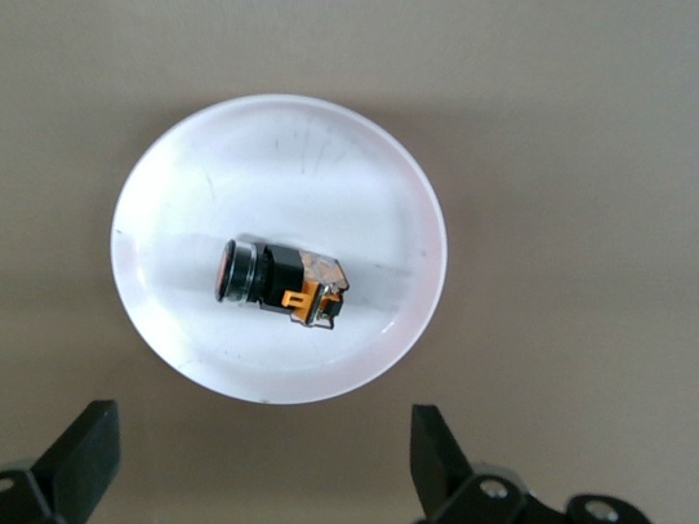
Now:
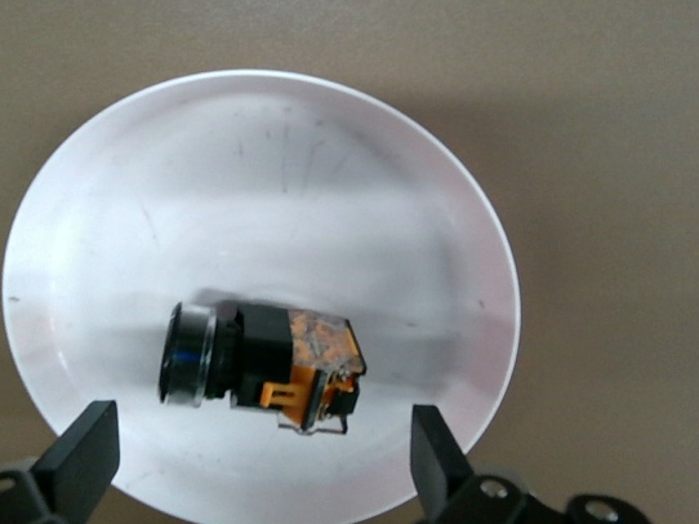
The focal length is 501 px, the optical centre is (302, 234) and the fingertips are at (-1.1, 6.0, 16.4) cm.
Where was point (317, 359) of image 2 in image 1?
[319, 278]
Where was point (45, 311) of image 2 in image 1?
[134, 242]
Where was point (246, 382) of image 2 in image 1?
[274, 289]
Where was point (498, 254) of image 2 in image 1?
[435, 223]
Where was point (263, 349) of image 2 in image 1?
[286, 270]
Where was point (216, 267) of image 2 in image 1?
[252, 220]
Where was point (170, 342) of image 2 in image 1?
[229, 264]
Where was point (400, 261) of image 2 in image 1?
[373, 223]
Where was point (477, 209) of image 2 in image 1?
[424, 194]
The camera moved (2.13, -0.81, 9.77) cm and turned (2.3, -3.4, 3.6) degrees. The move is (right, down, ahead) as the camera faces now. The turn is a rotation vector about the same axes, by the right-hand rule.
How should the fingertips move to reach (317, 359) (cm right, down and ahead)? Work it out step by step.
Same point in image 1: (319, 278)
Lens distortion: small
Corrected for the turn = (319, 278) rotated by (-2.3, 3.4, -3.6) degrees = (352, 296)
Parallax in y = 296 - 359 = -63 px
Pixels from centre = 296 - 234 = 62 px
Depth = (focal length * move down - pixels from centre * move ahead) / parallax = (501 * (-0.81) - 62 * 9.77) / (-63) = (-405.81 - 605.74) / (-63) = -1011.55 / (-63) = 16.1 cm
Right of the camera = (x - centre x) * depth / focal length = (317 - 302) * 16.1 / 501 = 0.5 cm
Down from the camera = (y - centre y) * depth / focal length = (359 - 234) * 16.1 / 501 = 4.0 cm
Offset = (right, down, depth) - fingertips = (0.5, 4.0, 16.1) - (-1.1, 6.0, 16.4) = (1.6, -2.0, -0.3) cm
Is that point where the fingertips would close? no
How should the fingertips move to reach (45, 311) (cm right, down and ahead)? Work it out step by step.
Same point in image 1: (134, 242)
Lens distortion: small
Corrected for the turn = (134, 242) rotated by (-2.3, 3.4, -3.6) degrees = (168, 271)
Parallax in x = 168 - 45 = 123 px
Pixels from centre = 168 - 302 = -134 px
Depth = (focal length * move right - pixels from centre * move ahead) / parallax = (501 * 2.13 - (-134) * 9.77) / 123 = (1067.13 - (-1309.18)) / 123 = 2376.31 / 123 = 19.3 cm
Right of the camera = (x - centre x) * depth / focal length = (45 - 302) * 19.3 / 501 = -9.9 cm
Down from the camera = (y - centre y) * depth / focal length = (311 - 234) * 19.3 / 501 = 3.0 cm
Offset = (right, down, depth) - fingertips = (-9.9, 3.0, 19.3) - (-1.1, 6.0, 16.4) = (-8.8, -3.0, 2.9) cm
Is that point where the fingertips would close? no
